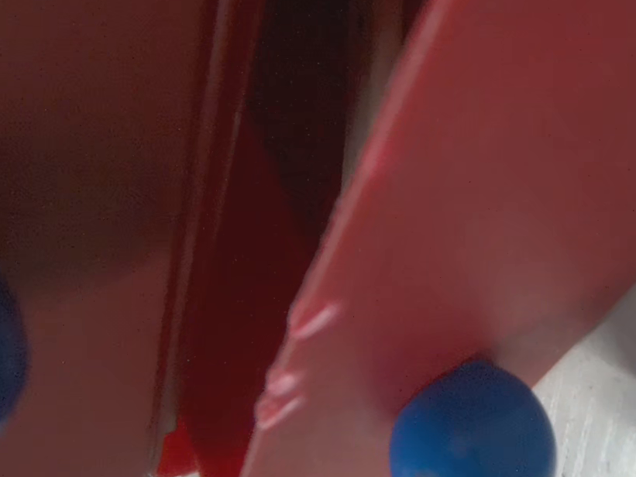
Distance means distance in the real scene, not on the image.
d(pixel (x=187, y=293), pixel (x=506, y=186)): 7 cm
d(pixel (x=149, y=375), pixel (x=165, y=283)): 3 cm
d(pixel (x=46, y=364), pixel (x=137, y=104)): 5 cm
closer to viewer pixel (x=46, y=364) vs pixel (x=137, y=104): pixel (x=137, y=104)
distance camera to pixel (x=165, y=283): 10 cm
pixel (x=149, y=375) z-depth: 12 cm
